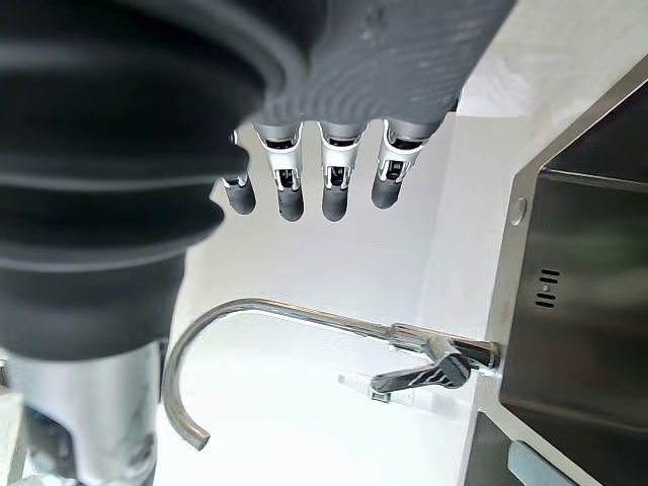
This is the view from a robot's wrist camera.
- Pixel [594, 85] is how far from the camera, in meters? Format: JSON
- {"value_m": 0.305}
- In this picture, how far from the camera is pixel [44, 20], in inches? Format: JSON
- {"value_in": 1.5}
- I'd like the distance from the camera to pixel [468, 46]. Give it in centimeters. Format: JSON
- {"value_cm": 6.6}
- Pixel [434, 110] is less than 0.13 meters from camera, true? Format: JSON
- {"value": true}
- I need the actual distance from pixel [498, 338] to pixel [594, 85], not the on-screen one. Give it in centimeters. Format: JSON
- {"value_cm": 28.3}
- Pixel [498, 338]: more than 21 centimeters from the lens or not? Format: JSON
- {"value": true}
